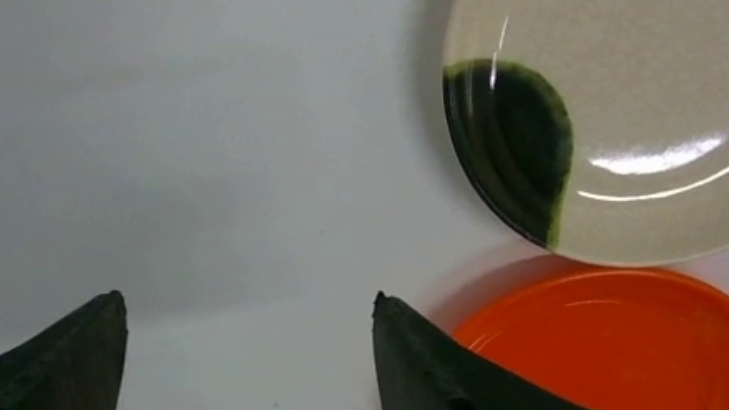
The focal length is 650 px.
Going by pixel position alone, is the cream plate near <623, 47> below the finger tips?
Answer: No.
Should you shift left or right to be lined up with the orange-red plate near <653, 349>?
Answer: Right.
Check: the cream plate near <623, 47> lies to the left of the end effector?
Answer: No.
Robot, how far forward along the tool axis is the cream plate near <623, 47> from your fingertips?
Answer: 104mm.
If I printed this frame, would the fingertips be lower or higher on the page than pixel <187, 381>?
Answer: Higher.
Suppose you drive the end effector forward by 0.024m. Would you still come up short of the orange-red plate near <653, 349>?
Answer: Yes.
